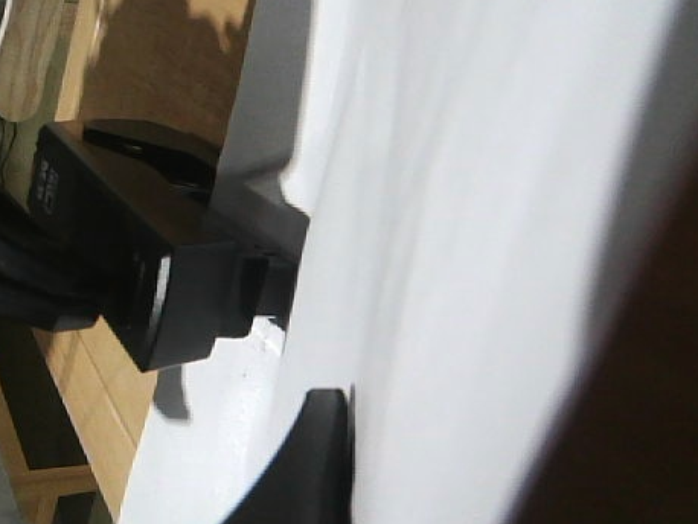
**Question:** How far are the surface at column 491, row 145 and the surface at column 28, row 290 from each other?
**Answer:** ~11.0 centimeters

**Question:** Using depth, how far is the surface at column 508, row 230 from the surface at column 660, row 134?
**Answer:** ~3.7 centimeters

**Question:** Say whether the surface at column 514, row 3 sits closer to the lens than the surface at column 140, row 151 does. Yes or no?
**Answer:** yes

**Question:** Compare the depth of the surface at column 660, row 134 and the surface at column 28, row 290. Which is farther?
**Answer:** the surface at column 28, row 290

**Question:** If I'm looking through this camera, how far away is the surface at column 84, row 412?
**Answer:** ~34.5 centimeters

